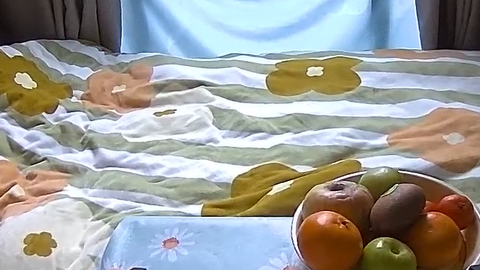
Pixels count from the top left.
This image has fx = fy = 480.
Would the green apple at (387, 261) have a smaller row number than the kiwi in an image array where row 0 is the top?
no
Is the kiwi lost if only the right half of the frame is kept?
no
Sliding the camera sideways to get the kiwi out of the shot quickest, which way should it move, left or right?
left
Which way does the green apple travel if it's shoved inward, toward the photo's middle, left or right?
left
